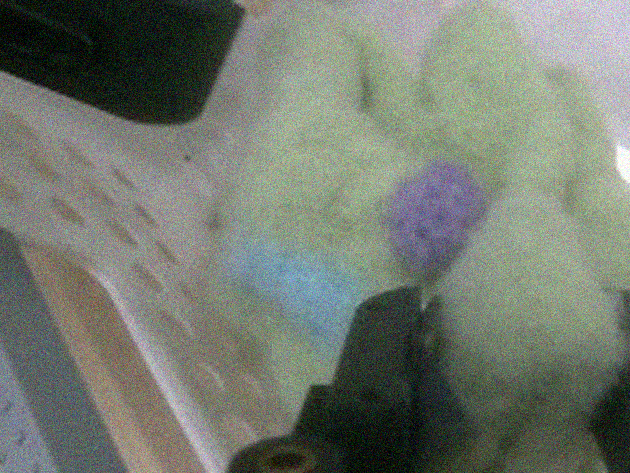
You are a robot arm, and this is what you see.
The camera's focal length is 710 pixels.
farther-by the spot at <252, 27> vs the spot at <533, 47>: 28 mm
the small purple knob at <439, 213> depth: 95 mm
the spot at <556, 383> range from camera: 79 mm
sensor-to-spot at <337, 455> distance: 67 mm
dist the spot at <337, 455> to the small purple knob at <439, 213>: 40 mm
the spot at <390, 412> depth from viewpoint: 69 mm
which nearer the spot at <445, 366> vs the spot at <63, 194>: the spot at <445, 366>
